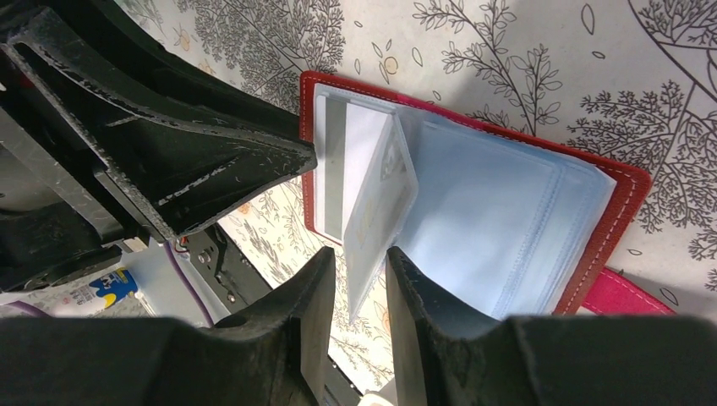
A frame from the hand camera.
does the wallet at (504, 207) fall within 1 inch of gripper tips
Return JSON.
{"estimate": false}
